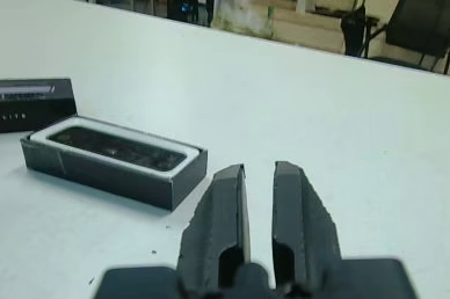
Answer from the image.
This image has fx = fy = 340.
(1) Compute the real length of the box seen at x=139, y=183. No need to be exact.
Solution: 11 cm
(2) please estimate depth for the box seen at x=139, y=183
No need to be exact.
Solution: 21 cm
